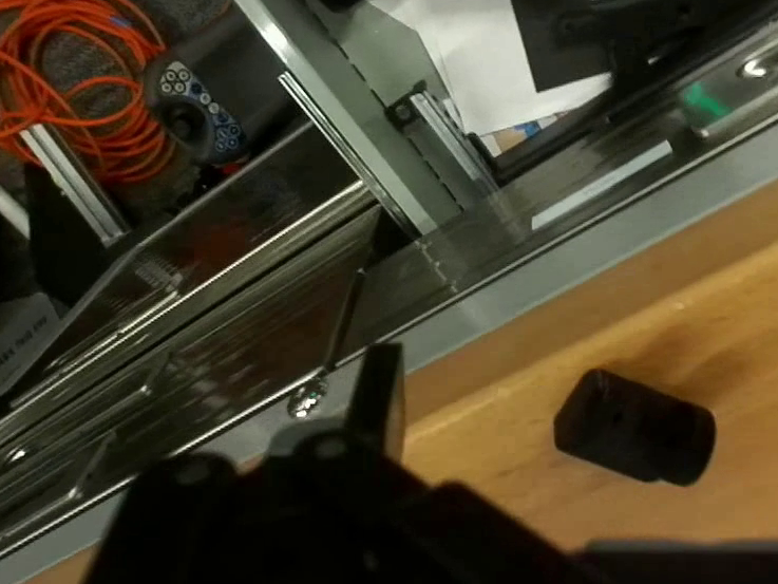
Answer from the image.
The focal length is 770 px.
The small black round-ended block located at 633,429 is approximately 0.029 m in width.
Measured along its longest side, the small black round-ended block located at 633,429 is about 0.047 m.
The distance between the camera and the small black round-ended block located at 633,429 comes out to 0.233 m.
